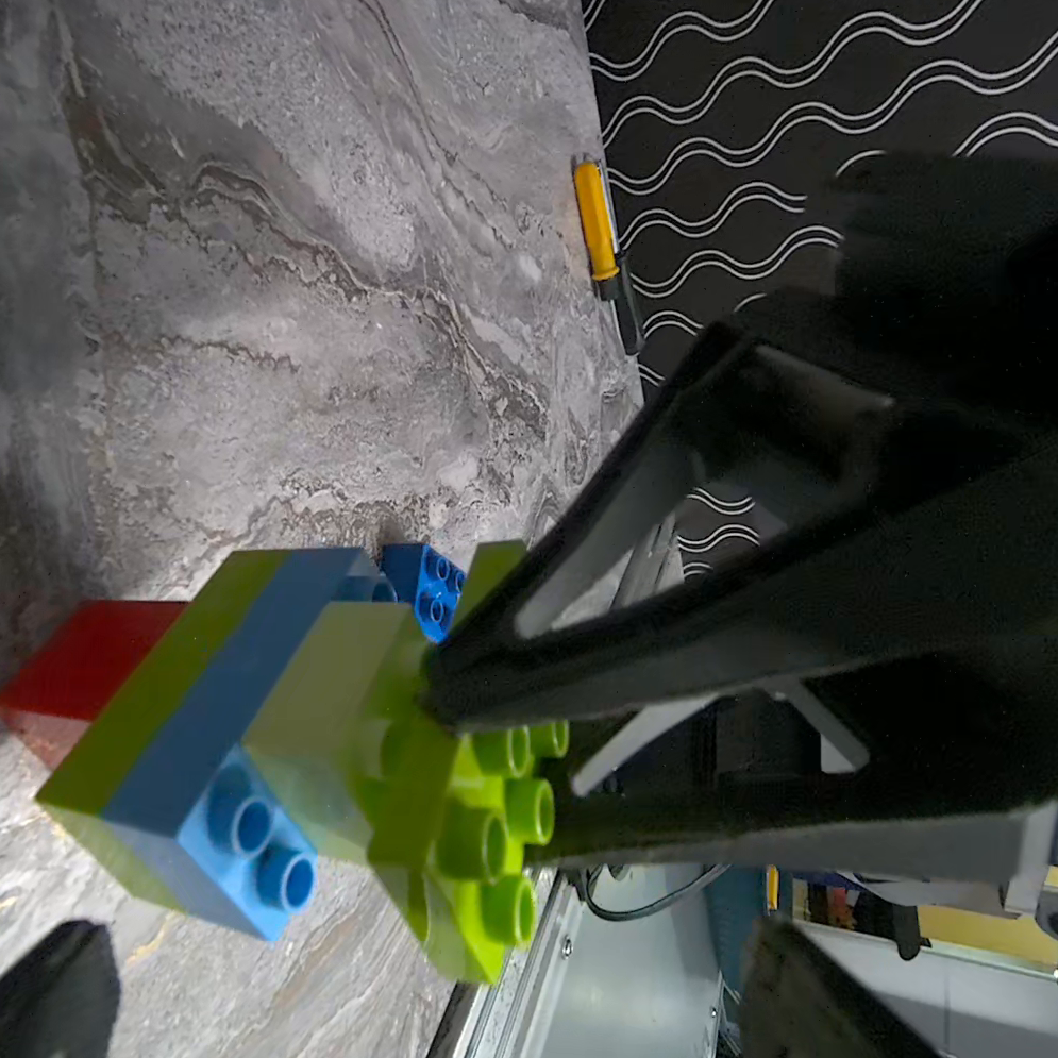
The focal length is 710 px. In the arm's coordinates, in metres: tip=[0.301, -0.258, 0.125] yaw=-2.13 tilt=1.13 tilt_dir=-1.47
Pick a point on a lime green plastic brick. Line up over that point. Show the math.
Lime green plastic brick: pixel (473, 895)
Spot straight below the gripper: (200, 901)
Offset right in the picture ≈ 0.011 m
Offset up in the picture ≈ 0.005 m
Picture right, in the arm's axes = (cos(yaw), sin(yaw)) = (cos(-2.13), sin(-2.13)) = (-0.531, -0.848)
Picture up, in the arm's axes = (-sin(yaw), cos(yaw)) = (0.848, -0.531)
Move = offset right * picture right + offset up * picture up = 0.011 * (-0.531, -0.848) + 0.005 * (0.848, -0.531) = (-0.002, -0.012) m
Goal = tip + move = (0.301, -0.258) + (-0.002, -0.012) = (0.299, -0.270) m
Length of the move = sqrt((-0.002)^2 + (-0.012)^2) = 0.012 m
Lined up before the move (within 0.02 m)? 0.012 < 0.02, so yes
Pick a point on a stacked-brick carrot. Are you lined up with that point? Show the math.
Stacked-brick carrot: pixel (199, 718)
Spot straight below the gripper: (200, 901)
Offset right in the picture ≈ 0.002 m
Offset up in the picture ≈ 0.027 m
Picture right, in the arm's axes = (cos(yaw), sin(yaw)) = (cos(-2.13), sin(-2.13)) = (-0.531, -0.848)
Picture up, in the arm's axes = (-sin(yaw), cos(yaw)) = (0.848, -0.531)
Move = offset right * picture right + offset up * picture up = 0.002 * (-0.531, -0.848) + 0.027 * (0.848, -0.531) = (0.022, -0.016) m
Goal = tip + move = (0.301, -0.258) + (0.022, -0.016) = (0.323, -0.274) m
Length of the move = sqrt(0.022^2 + (-0.016)^2) = 0.027 m
Lined up (within 0.02 m)? 0.027 >= 0.02, so no
